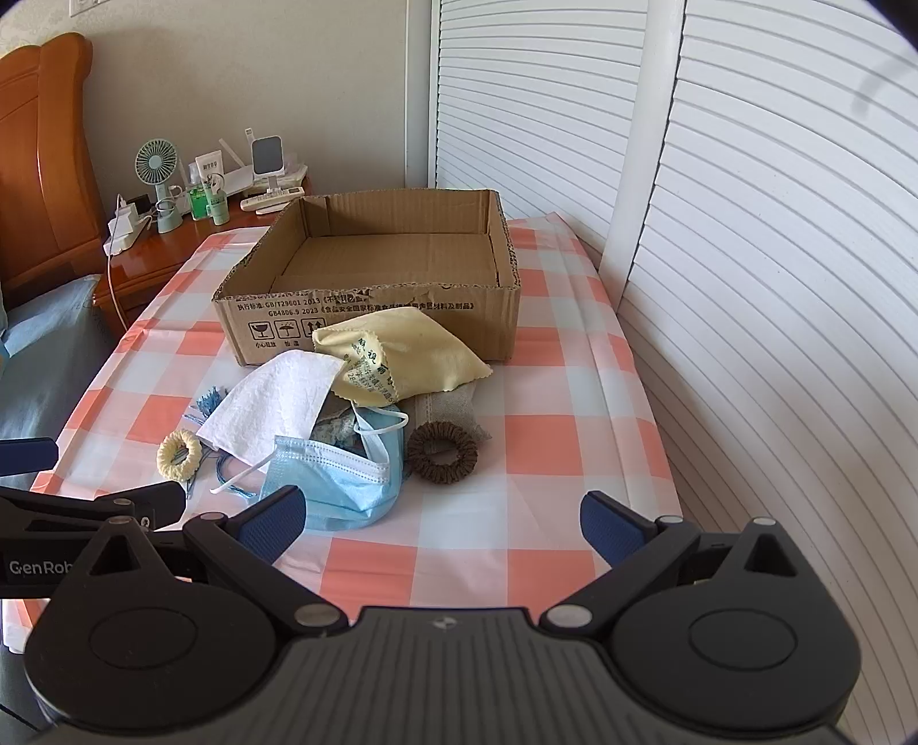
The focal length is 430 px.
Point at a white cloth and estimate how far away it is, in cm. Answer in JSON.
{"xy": [281, 396], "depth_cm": 29.9}
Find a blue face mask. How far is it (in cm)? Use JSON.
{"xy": [349, 490], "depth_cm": 25.9}
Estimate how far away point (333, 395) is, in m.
0.306
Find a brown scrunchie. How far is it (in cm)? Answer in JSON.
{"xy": [422, 464], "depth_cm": 28.1}
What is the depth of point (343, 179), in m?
1.043
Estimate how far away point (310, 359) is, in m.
0.305
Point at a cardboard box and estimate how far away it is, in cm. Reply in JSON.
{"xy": [339, 257], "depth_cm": 48.5}
